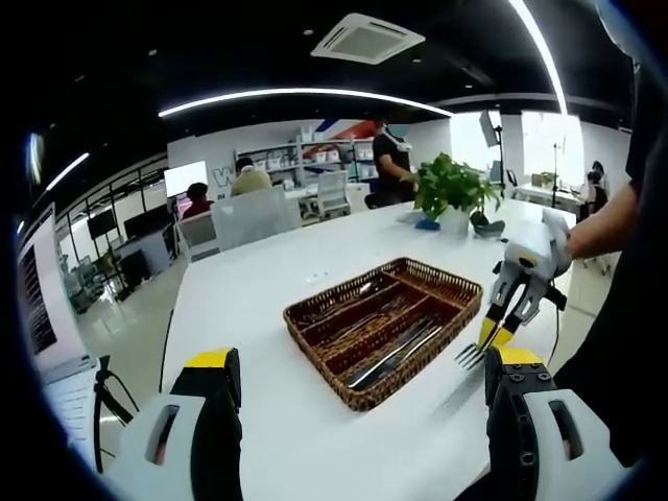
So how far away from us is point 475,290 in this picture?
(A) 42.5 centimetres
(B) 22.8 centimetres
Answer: A
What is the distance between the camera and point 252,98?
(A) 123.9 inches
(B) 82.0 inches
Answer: A
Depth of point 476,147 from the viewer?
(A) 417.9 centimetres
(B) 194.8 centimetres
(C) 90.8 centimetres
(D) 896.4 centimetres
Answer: A
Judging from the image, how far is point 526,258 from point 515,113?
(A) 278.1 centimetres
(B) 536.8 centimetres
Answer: B
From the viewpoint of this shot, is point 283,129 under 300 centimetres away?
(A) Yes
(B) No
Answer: B
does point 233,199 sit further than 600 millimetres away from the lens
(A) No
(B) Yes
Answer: B
